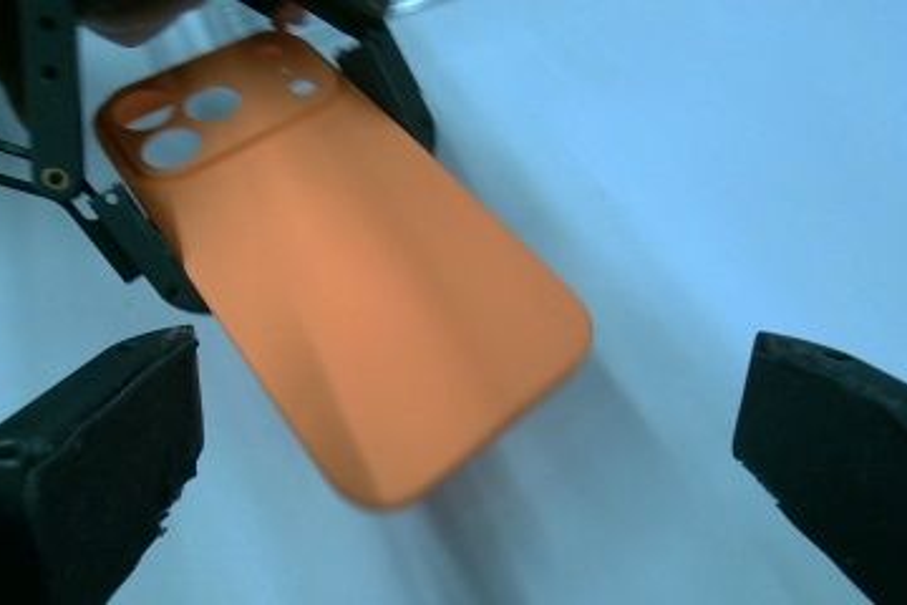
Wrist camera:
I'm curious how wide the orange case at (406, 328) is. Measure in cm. 7.5 centimetres
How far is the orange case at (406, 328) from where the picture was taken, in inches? 5.3 inches
